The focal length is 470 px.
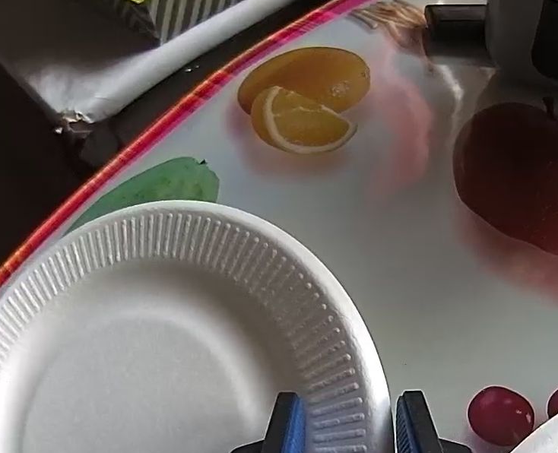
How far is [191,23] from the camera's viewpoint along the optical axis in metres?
0.30

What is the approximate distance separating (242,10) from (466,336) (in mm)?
280

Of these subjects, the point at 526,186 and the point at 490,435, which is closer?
the point at 490,435

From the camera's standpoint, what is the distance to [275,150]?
20.2cm

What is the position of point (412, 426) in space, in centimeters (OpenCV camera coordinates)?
(2.9, 4.4, 9.4)

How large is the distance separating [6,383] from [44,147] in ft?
2.95

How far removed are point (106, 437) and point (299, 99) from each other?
0.547 feet

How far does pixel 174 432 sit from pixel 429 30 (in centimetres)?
22.7

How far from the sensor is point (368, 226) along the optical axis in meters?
0.17

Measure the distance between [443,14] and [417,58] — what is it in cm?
3.2

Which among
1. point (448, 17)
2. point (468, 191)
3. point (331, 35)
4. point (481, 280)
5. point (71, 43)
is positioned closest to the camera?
point (481, 280)

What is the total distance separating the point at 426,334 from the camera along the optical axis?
14.0 centimetres

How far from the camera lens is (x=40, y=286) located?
17.3 cm

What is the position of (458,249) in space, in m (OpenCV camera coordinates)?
(0.062, 0.007, 0.155)

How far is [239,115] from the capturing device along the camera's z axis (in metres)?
0.22

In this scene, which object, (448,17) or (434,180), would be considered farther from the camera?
(448,17)

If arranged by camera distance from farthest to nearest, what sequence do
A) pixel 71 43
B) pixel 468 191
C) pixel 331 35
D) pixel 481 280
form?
pixel 71 43 → pixel 331 35 → pixel 468 191 → pixel 481 280

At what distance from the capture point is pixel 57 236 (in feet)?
0.68

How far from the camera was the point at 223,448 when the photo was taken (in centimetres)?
12.8

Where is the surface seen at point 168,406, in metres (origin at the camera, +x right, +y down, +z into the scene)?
(-0.037, 0.057, 0.140)

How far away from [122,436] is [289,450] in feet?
0.25

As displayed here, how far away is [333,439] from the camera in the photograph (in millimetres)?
112

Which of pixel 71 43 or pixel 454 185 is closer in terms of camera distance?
pixel 454 185
